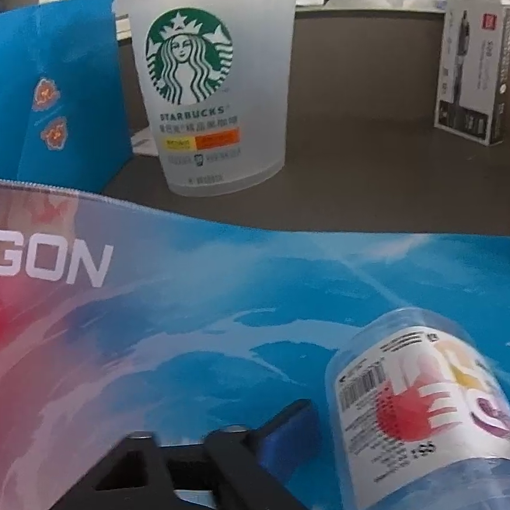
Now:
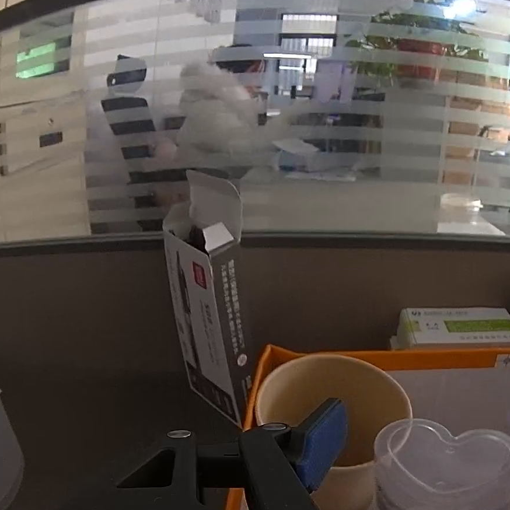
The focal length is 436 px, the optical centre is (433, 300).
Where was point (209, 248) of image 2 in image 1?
[503, 3]
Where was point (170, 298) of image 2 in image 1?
[434, 54]
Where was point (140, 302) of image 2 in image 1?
[407, 55]
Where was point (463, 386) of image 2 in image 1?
out of view
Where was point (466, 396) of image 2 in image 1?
out of view
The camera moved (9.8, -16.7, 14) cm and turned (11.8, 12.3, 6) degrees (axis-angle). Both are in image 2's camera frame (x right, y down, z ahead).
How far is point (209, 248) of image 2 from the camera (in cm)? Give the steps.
Same point in image 1: (503, 3)
Lens distortion: too large to triangulate
Depth by eye ≈ 23.5 cm
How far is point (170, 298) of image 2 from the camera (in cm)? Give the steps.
Same point in image 1: (434, 54)
Lens distortion: too large to triangulate
Depth by eye ≈ 30.5 cm
